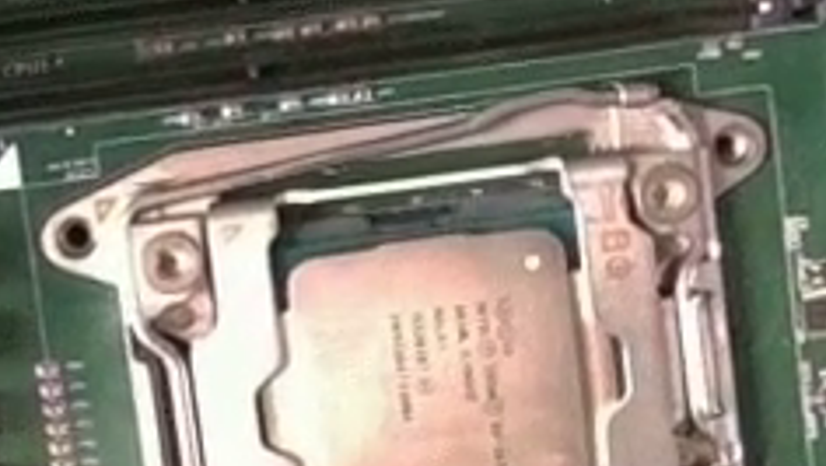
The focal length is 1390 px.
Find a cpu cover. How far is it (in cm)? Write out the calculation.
Position in the image: (677, 373)
Edges: (137, 429), (729, 342)
Size in pixels = sqrt((729 - 137)^2 + (429 - 342)^2) = 598 px
Real size: about 8.4 cm
Depth = focal length * real size / size in pixels = 1390 * 8.4 / 598 = 19.5 cm
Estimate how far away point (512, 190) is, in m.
0.19
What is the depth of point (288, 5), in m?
0.19
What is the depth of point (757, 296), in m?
0.20
